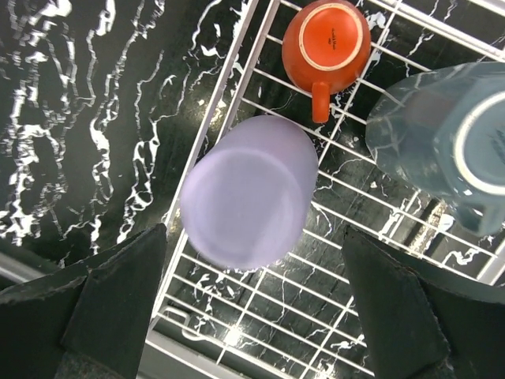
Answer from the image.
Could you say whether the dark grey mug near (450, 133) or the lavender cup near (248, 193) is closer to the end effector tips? The lavender cup.
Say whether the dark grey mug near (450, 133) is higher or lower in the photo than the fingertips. Higher.
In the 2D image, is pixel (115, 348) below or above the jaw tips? Below.
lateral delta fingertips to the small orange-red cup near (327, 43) Right: 46 mm.
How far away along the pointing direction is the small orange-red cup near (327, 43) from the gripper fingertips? About 109 mm.
